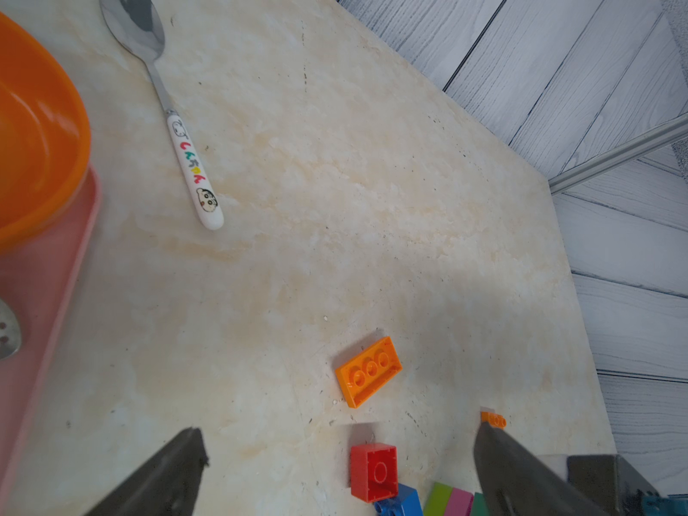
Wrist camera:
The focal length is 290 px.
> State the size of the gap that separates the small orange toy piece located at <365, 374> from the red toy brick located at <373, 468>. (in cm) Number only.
2.6
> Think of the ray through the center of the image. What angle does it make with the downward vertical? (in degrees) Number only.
42
